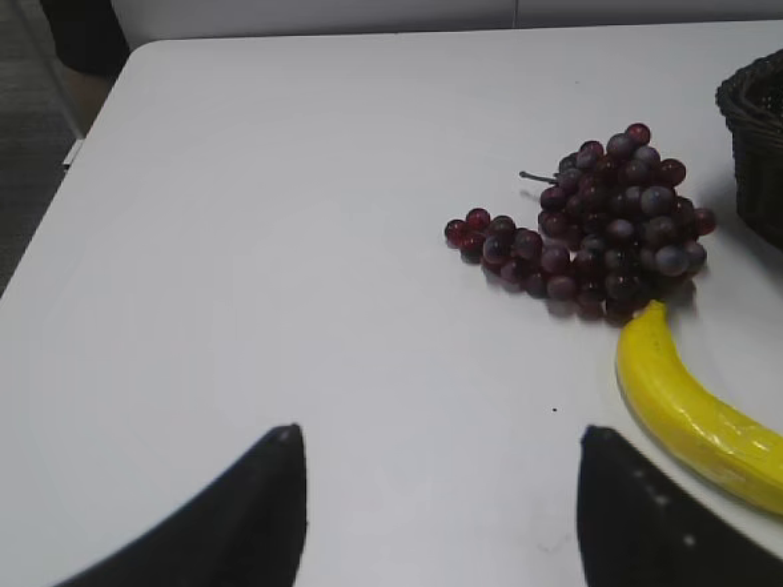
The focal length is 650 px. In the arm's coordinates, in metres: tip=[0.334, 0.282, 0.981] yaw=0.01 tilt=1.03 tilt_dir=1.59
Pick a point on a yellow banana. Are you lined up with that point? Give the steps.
Yellow banana: at (725, 433)
Where the gripper would land if lowered straight down: below the image
Gap right in the image ≈ 0.149 m
Gap up in the image ≈ 0.112 m
Image right, in the arm's axes = (cos(yaw), sin(yaw)) = (cos(0.01), sin(0.01)) = (1.000, 0.010)
Image up, in the arm's axes = (-sin(yaw), cos(yaw)) = (-0.010, 1.000)
Move = gap right * image right + gap up * image up = 0.149 * (1.000, 0.010) + 0.112 * (-0.010, 1.000) = (0.148, 0.113) m
Goal = tip + move = (0.334, 0.282) + (0.148, 0.113) = (0.482, 0.395) m
Distance to move = sqrt(0.148^2 + 0.113^2) = 0.186 m
Lined up (within 0.02 m)? 0.186 >= 0.02, so no
